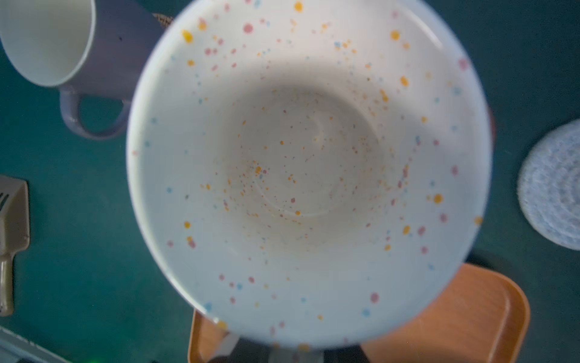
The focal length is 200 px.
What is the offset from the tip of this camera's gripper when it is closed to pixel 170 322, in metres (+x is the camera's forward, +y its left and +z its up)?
(0.164, 0.153, -0.133)

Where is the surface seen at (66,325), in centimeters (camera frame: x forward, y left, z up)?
(28.9, 31.8, -20.9)

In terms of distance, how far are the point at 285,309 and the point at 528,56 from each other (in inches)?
10.37

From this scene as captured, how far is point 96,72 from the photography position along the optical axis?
14.8 cm

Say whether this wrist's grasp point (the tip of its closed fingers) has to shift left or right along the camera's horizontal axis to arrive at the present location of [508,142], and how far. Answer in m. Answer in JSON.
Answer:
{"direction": "right", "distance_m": 0.193}

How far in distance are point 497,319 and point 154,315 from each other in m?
0.38

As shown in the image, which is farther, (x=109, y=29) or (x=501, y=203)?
(x=501, y=203)

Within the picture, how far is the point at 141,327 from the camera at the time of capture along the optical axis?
267 mm

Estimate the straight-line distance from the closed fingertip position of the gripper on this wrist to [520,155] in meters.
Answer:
0.23

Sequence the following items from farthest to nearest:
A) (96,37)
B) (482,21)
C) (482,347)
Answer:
(482,347) > (482,21) > (96,37)

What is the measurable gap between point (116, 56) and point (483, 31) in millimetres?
298

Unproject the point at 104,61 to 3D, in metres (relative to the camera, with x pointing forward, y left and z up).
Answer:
(0.146, 0.134, 0.071)

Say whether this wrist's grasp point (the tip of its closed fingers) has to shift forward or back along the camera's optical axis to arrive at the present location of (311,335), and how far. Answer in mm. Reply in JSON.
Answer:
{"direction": "back", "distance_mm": 39}

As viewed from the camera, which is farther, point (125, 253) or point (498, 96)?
point (125, 253)

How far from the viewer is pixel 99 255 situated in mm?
268

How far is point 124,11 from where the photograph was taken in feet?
0.47

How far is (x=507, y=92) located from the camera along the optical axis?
0.18 meters

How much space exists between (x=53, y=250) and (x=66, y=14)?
30.0 cm

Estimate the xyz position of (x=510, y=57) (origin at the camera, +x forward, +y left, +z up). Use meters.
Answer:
(0.174, -0.188, 0.088)

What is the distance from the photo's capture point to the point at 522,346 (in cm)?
19.3

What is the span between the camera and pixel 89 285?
0.905 ft

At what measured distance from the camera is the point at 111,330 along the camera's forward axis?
10.87 inches

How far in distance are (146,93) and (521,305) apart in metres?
0.31

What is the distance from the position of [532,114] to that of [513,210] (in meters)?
0.08

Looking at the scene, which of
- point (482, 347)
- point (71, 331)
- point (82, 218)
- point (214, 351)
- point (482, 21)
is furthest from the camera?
point (71, 331)

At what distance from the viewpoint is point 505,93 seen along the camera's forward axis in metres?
0.18

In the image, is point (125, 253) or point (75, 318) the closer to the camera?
point (125, 253)
